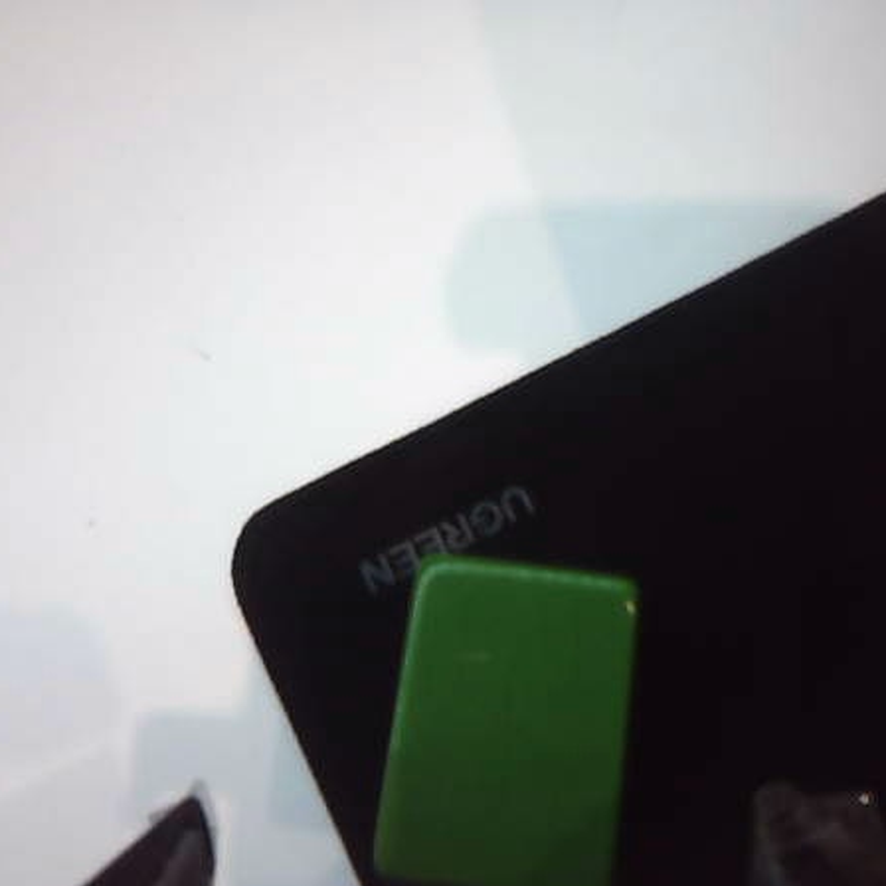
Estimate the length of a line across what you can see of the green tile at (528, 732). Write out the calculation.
True size ≈ 3.2 cm
Endpoints: (396, 714), (623, 745)
Size in pixels = √((623 − 396)² + (745 − 714)²) = 229 px
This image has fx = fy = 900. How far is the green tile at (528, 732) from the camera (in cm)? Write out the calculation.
Depth = focal length × true size / size in pixels = 900 × 3.2 / 229 = 12.6 cm
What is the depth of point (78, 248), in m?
0.193
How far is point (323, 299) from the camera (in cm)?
18.9
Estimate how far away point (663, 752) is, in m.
0.168
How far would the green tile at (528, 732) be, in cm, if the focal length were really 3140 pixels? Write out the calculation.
Depth = focal length × true size / size in pixels = 3140 × 3.2 / 229 = 43.9 cm
